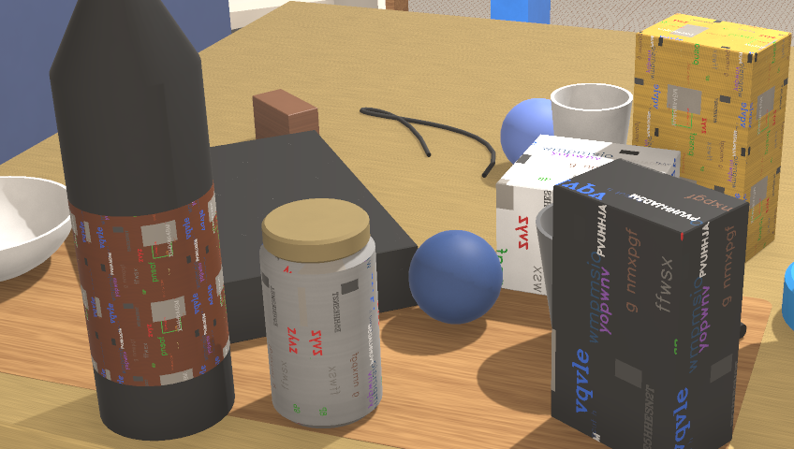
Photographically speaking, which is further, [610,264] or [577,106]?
[577,106]

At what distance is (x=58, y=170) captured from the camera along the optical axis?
1.296 metres

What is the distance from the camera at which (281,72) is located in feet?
5.014

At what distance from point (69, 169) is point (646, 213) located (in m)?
0.333

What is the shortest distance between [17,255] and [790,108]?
753mm

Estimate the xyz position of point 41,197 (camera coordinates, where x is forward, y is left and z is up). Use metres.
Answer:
(1.160, 0.293, 0.022)

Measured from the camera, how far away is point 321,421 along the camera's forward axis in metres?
0.879

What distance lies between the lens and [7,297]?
1068 mm

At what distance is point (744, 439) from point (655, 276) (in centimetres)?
14.7

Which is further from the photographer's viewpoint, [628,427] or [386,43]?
[386,43]

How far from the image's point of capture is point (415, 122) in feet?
4.493

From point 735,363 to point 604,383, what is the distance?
0.078 meters

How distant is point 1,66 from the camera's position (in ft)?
4.744

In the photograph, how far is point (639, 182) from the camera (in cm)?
82.0

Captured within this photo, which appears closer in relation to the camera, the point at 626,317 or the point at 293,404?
the point at 626,317

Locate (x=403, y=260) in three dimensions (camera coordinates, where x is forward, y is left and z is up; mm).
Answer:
(1012, -4, -26)

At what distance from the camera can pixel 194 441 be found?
881 mm

